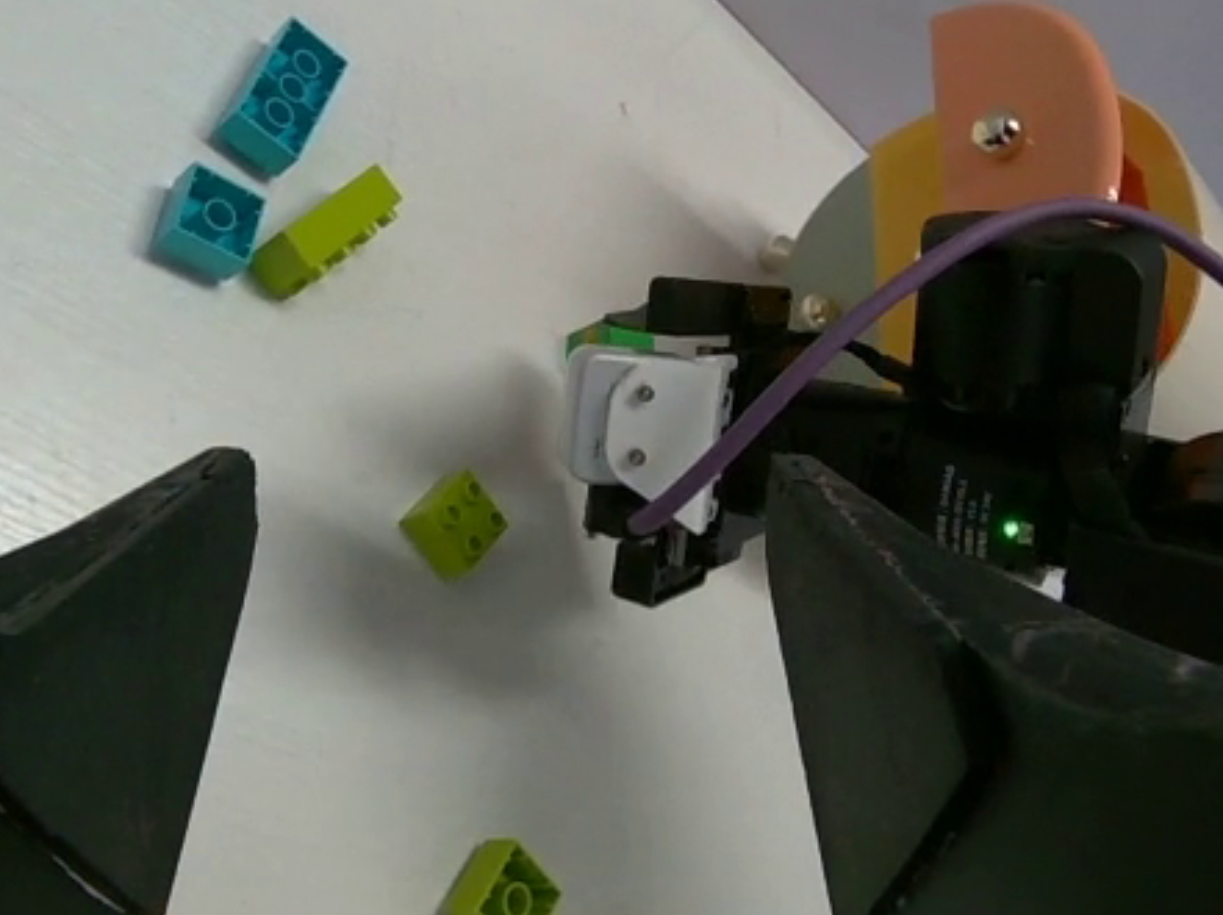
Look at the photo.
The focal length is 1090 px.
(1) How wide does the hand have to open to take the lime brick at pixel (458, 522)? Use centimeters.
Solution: Somewhere near 3.7 cm.
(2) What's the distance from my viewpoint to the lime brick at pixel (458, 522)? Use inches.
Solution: The lime brick at pixel (458, 522) sits about 17.6 in away.
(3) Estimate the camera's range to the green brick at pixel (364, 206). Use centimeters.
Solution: Somewhere near 45.4 cm.
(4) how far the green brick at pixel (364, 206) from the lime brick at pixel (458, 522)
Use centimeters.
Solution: Straight line: 13.7 cm.
